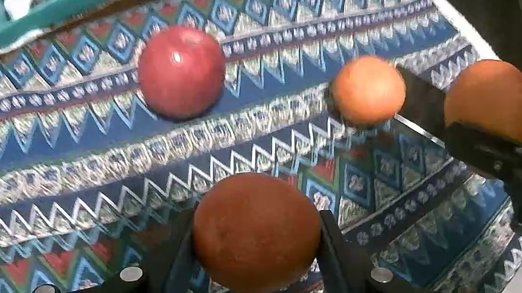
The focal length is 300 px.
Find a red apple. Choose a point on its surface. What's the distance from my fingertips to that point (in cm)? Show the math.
Where the fingertips would meet: at (253, 217), depth: about 13.1 cm
Red apple: at (183, 64), depth: about 20.2 cm
Forward = object depth - fingertip depth = 20.2 - 13.1 = 7.1 cm
Right of the fingertips: about -4.9 cm
Down from the fingertips: about -8.6 cm
Distance = sqrt(forward^2 + right^2 + down^2) = sqrt(7.1^2 + (-4.9)^2 + (-8.6)^2) = 12.2 cm
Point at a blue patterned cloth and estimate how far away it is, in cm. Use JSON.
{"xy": [54, 174], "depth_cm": 19.2}
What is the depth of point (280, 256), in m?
0.092
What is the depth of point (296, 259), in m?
0.093
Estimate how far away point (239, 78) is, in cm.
27.7
